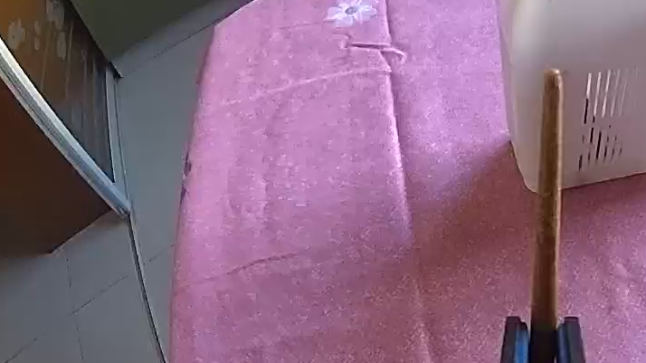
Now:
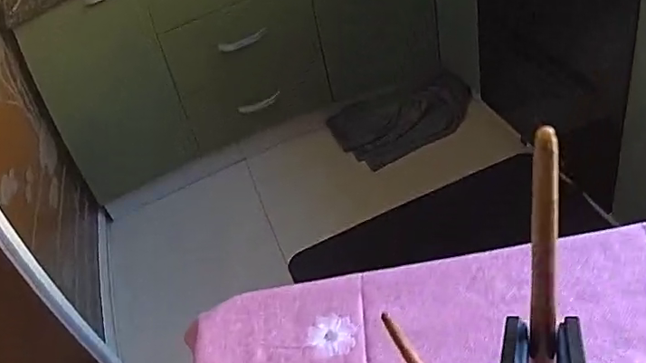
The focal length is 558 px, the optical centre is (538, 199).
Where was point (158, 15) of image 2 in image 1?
out of view
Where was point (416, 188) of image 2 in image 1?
hidden
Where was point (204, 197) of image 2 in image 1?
hidden
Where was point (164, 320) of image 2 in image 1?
[174, 157]
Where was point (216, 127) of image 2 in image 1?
out of view
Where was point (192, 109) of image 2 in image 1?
out of view
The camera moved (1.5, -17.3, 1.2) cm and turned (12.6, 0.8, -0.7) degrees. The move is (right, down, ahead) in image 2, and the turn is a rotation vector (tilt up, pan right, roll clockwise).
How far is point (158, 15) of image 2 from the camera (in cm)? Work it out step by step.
In image 1: out of view, so can't triangulate
Depth by eye ~ 119.3 cm
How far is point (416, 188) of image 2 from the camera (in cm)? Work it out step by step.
In image 1: hidden, so can't triangulate
Depth by eye ~ 159.0 cm
